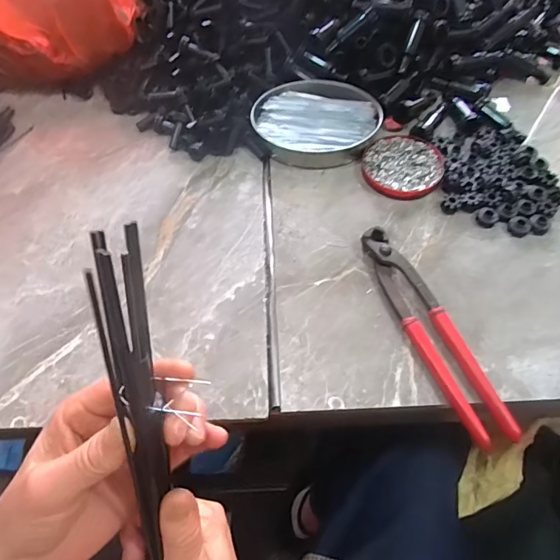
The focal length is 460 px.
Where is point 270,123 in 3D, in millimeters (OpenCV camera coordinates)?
(-11, -169, 495)

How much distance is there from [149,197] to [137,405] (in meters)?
0.292

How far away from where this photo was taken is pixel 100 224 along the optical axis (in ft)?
1.465

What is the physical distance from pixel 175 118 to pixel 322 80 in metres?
0.170

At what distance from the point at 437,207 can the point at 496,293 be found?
10.3 centimetres

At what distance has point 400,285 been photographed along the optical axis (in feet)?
1.331

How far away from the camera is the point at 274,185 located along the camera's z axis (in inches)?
18.59

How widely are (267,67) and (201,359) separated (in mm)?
338

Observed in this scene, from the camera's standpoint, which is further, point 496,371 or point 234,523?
point 234,523

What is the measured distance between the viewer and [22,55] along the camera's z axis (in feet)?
1.645

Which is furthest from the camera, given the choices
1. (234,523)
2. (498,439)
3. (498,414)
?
(234,523)

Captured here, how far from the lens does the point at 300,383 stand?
1.196 feet

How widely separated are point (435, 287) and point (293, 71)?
29.1 centimetres

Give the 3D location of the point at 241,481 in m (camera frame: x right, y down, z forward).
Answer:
(-0.083, 0.429, 0.976)

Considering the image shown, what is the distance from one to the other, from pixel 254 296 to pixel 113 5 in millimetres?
362

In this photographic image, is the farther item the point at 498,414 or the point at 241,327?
the point at 241,327

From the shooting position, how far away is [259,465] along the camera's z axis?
95.4 cm

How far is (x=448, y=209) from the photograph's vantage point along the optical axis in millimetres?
446

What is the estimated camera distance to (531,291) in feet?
1.321

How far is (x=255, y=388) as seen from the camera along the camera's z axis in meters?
0.363

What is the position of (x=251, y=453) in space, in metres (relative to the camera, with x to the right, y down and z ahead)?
(-0.061, 0.373, 0.986)

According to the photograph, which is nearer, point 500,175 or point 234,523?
point 500,175

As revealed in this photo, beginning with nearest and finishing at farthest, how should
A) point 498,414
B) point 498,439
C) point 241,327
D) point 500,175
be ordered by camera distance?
point 498,414 < point 241,327 < point 500,175 < point 498,439
